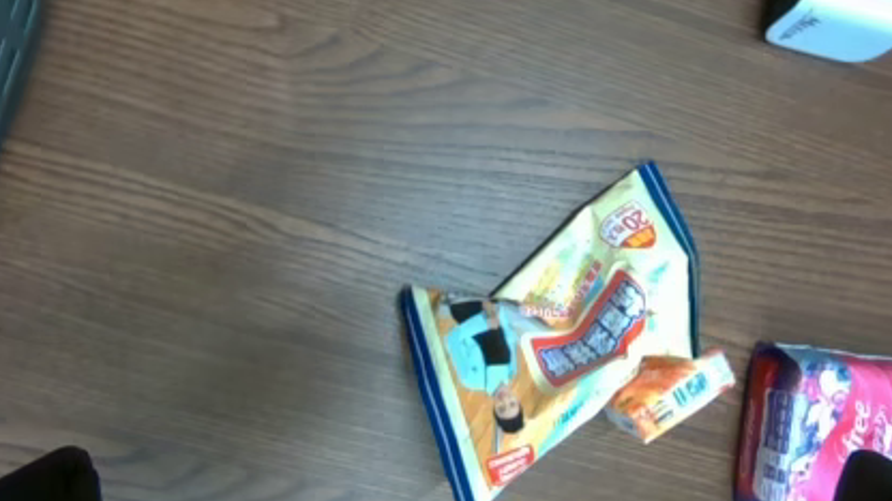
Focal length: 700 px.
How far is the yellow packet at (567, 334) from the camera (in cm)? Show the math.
Physical span ≈ 19.8 cm
Edges: (427, 409), (698, 265)
Span in pixels = √((698 - 427)² + (409 - 265)²) = 307 px
Depth = focal length × physical span / span in pixels = 700 × 19.8 / 307 = 45.1 cm
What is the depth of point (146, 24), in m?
0.434
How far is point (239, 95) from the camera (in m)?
0.443
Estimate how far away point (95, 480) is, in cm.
9.5
